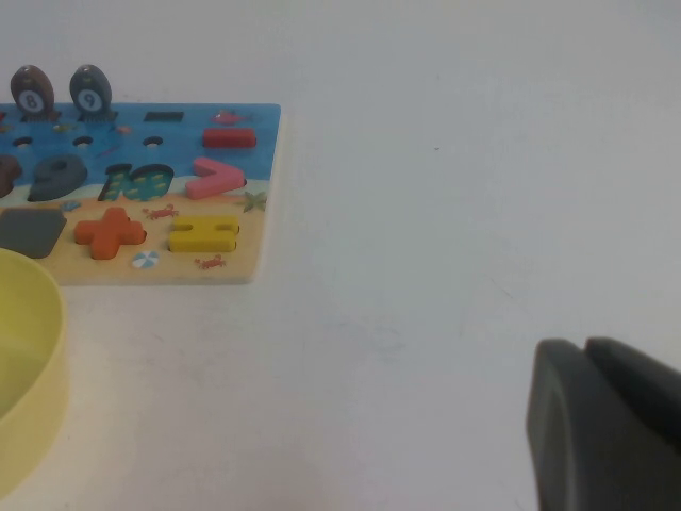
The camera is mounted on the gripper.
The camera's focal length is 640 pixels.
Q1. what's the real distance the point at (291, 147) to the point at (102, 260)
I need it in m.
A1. 0.149 m.

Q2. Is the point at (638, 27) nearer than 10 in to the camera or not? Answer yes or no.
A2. No.

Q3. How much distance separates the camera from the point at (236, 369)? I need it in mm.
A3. 294 mm.

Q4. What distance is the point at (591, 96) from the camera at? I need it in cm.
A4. 46.5 cm.

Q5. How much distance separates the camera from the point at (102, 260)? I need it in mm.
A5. 355 mm.

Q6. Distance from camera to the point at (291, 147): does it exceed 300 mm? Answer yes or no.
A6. Yes.

